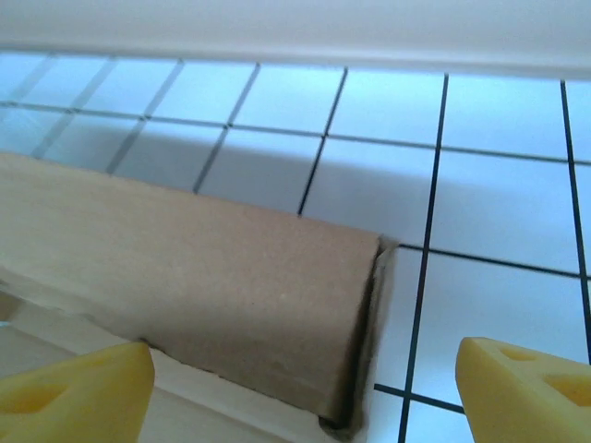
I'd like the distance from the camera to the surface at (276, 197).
30.8 centimeters from the camera.
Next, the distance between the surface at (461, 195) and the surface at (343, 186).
Looks like 9.2 centimeters.
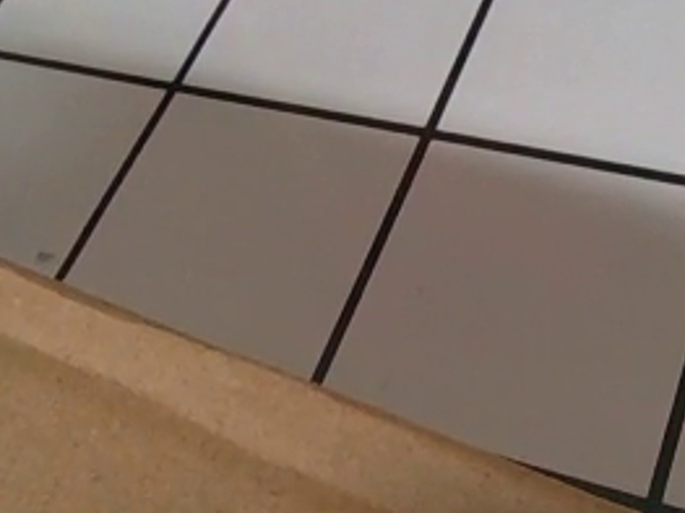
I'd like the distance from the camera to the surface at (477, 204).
31.7 centimeters from the camera.
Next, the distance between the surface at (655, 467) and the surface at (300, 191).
Looks like 14.3 centimeters.
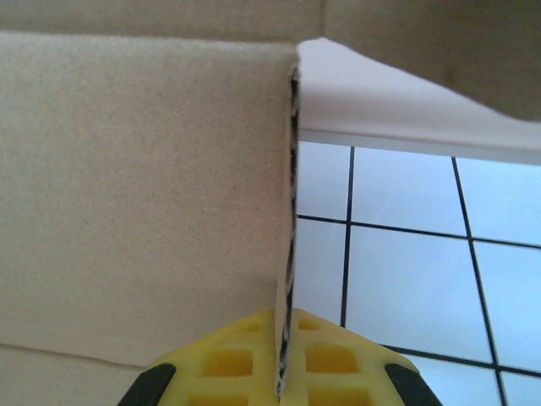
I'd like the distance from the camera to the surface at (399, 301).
24.5 centimeters from the camera.
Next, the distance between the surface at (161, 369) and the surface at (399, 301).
Looks like 22.0 centimeters.
